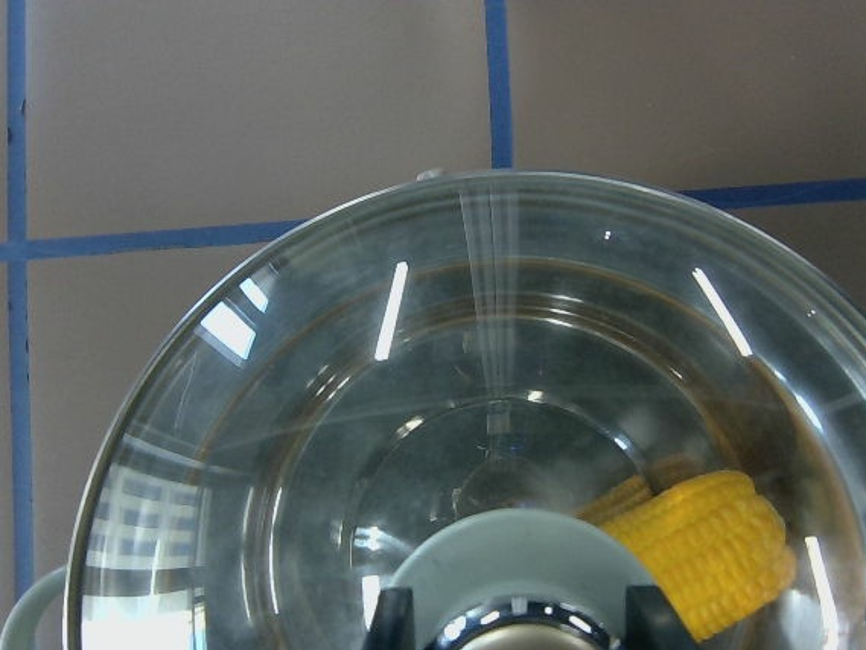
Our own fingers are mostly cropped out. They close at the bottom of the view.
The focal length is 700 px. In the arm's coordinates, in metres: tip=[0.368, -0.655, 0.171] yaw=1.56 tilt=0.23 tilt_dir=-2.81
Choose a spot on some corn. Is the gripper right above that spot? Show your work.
Corn: pixel (708, 536)
Spot straight below the gripper: (519, 625)
Offset right in the image ~ 0.060 m
Offset up in the image ~ 0.010 m
Image right, in the arm's axes = (cos(yaw), sin(yaw)) = (cos(1.56), sin(1.56)) = (0.011, 1.000)
Image up, in the arm's axes = (-sin(yaw), cos(yaw)) = (-1.000, 0.011)
Move = offset right * image right + offset up * image up = 0.060 * (0.011, 1.000) + 0.010 * (-1.000, 0.011) = (-0.009, 0.060) m
New position = tip + move = (0.368, -0.655) + (-0.009, 0.060) = (0.359, -0.595) m
Length of the move = sqrt((-0.009)**2 + 0.060**2) = 0.061 m
Lined up (within 0.02 m)? 0.061 >= 0.02, so no
